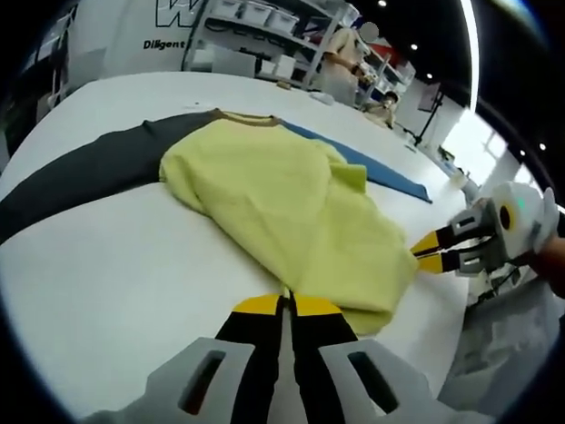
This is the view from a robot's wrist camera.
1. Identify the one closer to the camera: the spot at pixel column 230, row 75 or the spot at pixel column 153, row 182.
The closer one is the spot at pixel column 153, row 182.
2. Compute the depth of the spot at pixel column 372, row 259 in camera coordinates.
Roughly 5.9 inches.
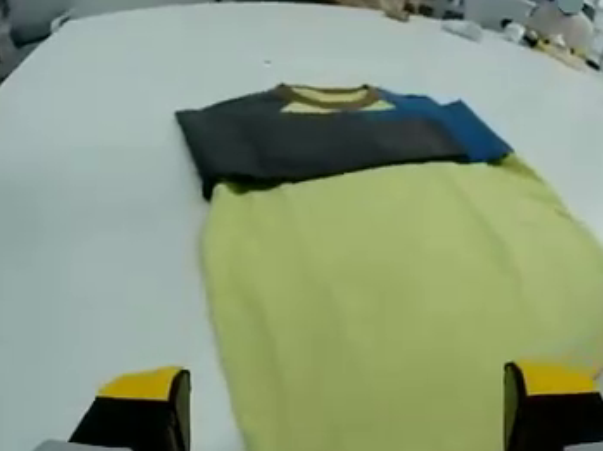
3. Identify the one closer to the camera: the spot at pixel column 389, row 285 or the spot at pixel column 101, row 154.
The closer one is the spot at pixel column 389, row 285.
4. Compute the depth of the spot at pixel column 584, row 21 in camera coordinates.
Roughly 50.9 inches.
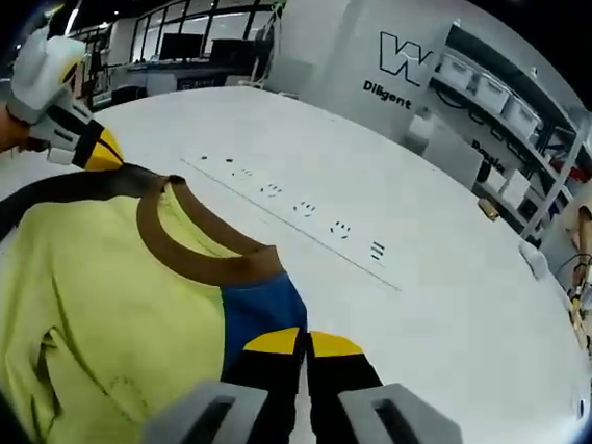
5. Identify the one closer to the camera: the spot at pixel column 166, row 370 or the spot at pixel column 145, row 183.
The closer one is the spot at pixel column 166, row 370.
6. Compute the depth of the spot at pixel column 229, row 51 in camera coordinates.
Roughly 94.4 inches.
